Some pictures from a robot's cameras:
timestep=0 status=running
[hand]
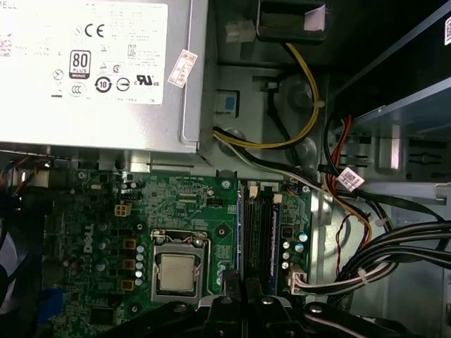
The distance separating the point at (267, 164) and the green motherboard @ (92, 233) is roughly 17.1 cm.
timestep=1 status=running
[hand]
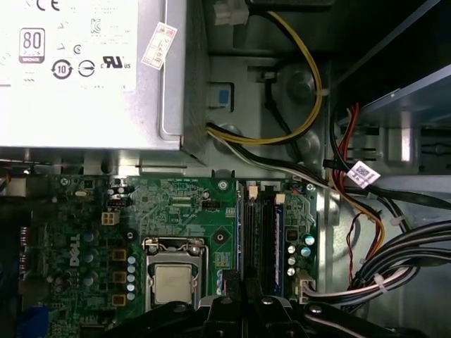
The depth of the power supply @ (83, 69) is 9.2 cm.
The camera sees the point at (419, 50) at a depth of 14.2 cm.
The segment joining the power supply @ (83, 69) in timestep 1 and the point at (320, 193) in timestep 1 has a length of 20.2 cm.
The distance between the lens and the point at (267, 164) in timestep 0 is 25.5 cm.
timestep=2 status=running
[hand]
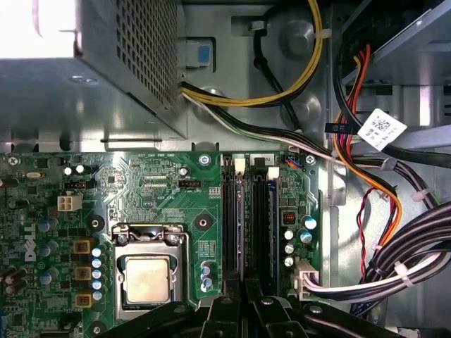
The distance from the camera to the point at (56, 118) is 11.7 cm.
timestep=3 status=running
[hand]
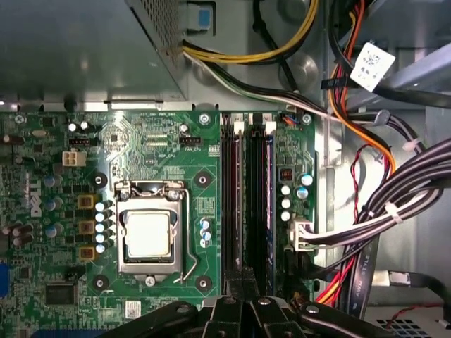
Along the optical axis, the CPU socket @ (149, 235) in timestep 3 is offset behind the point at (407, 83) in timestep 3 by 7.7 cm.
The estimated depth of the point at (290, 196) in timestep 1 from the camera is 23.2 cm.
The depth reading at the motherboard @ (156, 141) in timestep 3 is 20.0 cm.
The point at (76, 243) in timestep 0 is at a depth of 25.3 cm.
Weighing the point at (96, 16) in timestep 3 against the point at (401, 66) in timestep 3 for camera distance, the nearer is the point at (96, 16) in timestep 3.
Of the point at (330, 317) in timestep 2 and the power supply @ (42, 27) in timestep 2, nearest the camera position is the power supply @ (42, 27) in timestep 2.
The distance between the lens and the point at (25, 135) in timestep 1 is 9.2 cm.
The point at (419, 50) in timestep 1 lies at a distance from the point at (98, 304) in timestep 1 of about 28.1 cm.
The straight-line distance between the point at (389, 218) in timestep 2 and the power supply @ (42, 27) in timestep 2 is 21.0 cm.
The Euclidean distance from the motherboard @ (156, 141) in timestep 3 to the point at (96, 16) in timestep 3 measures 11.5 cm.
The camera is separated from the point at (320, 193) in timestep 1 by 23.9 cm.
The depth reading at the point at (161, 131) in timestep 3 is 19.9 cm.
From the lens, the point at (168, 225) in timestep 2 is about 19.0 cm away.
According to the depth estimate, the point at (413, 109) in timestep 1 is 17.7 cm from the camera.
